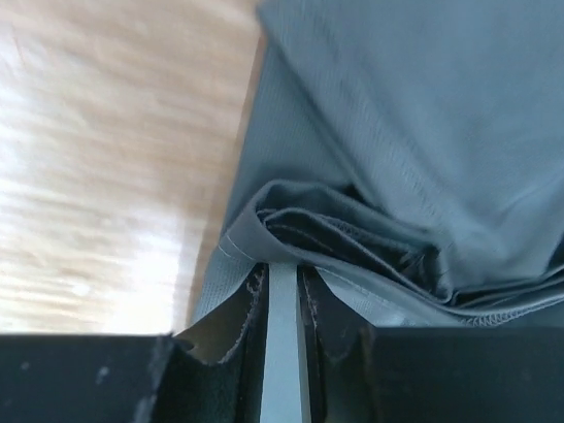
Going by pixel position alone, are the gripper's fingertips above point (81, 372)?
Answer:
yes
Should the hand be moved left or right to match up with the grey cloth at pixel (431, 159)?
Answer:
right
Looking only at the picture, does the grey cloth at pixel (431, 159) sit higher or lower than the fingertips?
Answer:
higher
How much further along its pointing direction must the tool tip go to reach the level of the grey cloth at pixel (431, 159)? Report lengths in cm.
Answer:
approx. 3cm
